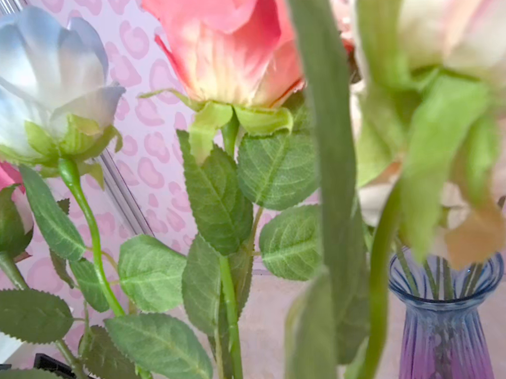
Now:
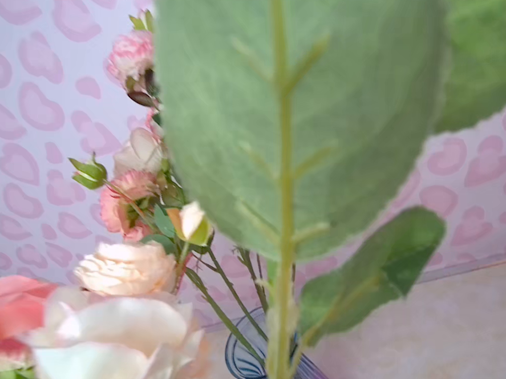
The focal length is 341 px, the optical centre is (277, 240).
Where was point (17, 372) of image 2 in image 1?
[235, 111]
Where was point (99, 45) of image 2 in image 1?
out of view
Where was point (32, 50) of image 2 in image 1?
out of view
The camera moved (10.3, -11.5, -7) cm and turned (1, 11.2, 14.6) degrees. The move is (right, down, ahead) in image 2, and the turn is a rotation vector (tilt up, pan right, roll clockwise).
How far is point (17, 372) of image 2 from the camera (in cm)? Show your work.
In image 1: (235, 111)
Lens distortion: small, but non-square pixels can throw off triangulation
Depth ≈ 20.7 cm
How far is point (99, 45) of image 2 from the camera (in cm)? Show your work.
In image 1: out of view, so can't triangulate
Depth ≈ 48.4 cm
